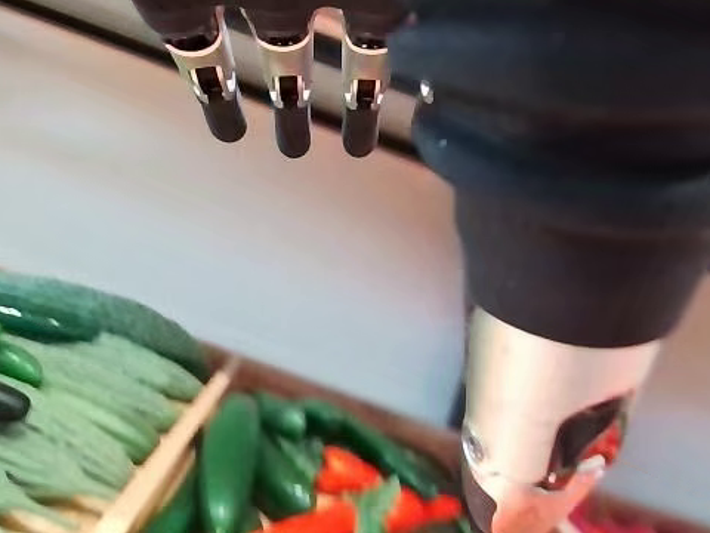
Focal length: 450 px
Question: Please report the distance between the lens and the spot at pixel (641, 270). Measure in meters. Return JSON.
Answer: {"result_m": 0.071}

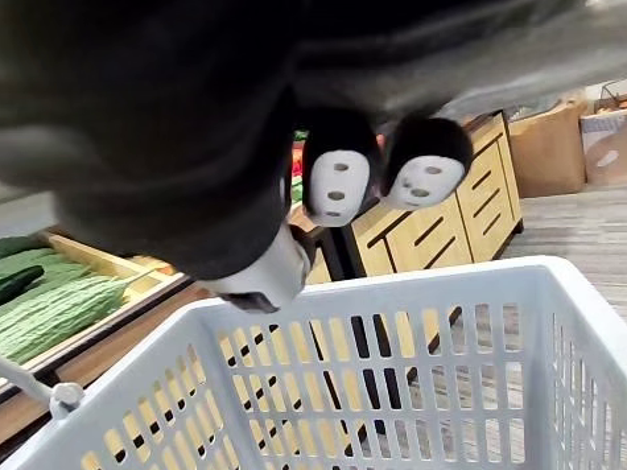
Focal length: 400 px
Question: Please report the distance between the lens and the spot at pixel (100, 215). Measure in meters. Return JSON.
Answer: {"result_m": 0.063}

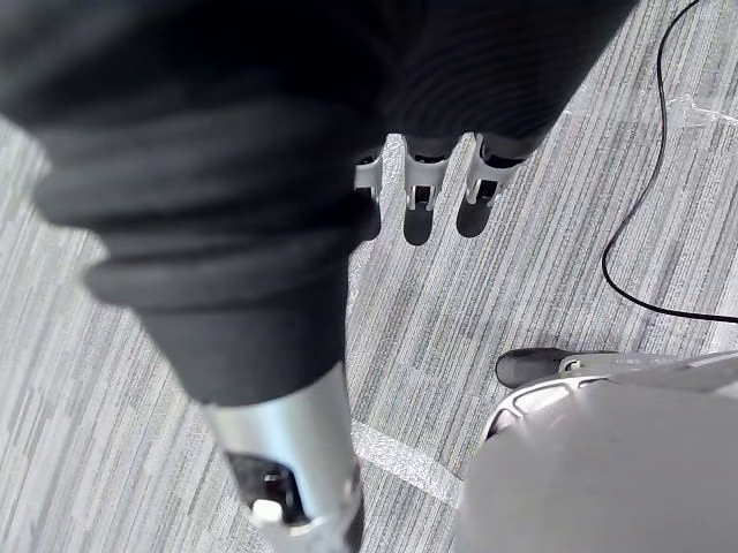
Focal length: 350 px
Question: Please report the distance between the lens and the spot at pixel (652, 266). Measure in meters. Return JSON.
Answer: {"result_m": 0.518}

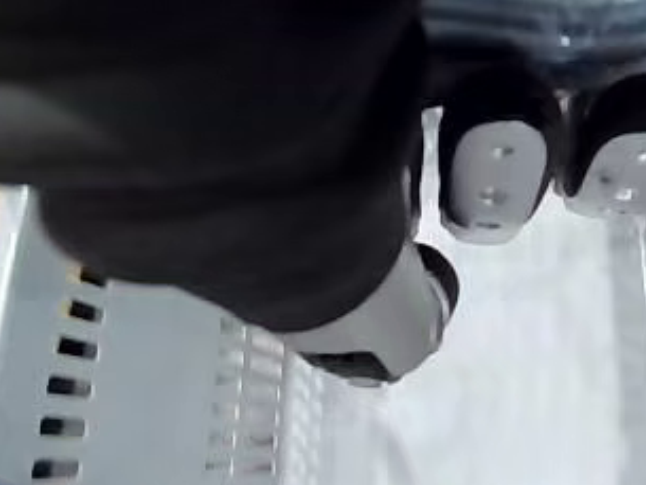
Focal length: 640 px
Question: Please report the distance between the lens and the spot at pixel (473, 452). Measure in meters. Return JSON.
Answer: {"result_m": 0.348}

